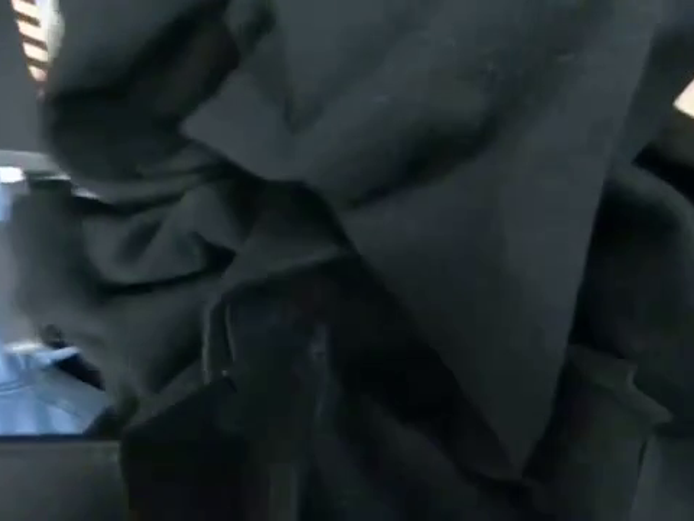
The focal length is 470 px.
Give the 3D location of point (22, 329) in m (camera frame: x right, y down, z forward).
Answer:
(-0.110, 0.023, 0.167)

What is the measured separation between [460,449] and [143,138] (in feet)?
0.409

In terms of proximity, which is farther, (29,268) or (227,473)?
(29,268)

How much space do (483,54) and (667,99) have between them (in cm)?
4.3

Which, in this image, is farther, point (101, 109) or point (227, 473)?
point (101, 109)

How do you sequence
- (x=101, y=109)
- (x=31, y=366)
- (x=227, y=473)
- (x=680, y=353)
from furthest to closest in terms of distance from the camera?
(x=31, y=366) > (x=101, y=109) > (x=680, y=353) > (x=227, y=473)

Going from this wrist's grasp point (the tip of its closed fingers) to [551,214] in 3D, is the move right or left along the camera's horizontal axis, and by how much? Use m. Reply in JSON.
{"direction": "right", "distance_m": 0.021}

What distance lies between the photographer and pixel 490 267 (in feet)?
0.309

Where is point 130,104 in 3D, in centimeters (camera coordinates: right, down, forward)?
(-6.3, -4.6, 14.3)

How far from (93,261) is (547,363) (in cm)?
14.7

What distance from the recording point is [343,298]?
11.3 centimetres

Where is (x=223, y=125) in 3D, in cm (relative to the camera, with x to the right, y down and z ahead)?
(-3.2, -3.6, 12.6)

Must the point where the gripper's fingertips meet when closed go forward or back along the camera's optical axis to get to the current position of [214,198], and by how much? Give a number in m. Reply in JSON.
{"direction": "forward", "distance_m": 0.029}

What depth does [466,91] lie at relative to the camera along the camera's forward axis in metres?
0.096

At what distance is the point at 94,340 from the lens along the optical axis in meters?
0.158

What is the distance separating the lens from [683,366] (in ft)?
0.294

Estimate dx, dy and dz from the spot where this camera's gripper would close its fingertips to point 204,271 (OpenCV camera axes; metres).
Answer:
(-0.062, -0.015, 0.038)

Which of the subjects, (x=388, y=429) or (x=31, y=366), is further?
(x=31, y=366)

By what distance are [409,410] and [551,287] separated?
0.043m

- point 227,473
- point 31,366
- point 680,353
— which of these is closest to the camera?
point 227,473

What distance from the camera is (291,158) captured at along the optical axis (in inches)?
4.54

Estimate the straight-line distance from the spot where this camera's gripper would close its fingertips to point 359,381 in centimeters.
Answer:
1.9

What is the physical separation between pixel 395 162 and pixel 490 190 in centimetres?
2.2

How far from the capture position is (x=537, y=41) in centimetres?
9.1

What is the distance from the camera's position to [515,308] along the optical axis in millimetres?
92

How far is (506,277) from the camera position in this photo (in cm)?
9.3

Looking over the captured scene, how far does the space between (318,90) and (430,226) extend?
4.2 centimetres
